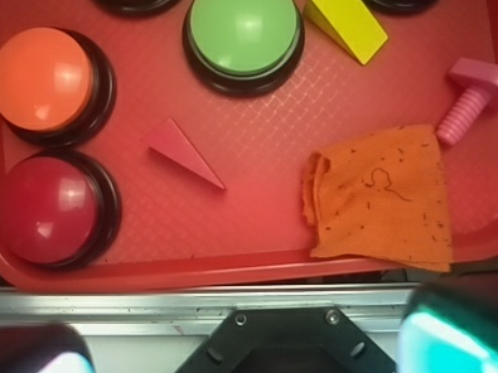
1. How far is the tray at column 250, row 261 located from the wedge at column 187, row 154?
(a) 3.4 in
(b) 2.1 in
a
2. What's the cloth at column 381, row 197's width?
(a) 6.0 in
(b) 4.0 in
b
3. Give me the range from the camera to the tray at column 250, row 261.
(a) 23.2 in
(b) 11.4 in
b
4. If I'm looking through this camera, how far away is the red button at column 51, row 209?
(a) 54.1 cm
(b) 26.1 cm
b
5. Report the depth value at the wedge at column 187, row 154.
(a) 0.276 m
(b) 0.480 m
a
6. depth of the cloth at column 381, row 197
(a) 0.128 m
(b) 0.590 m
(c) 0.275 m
c
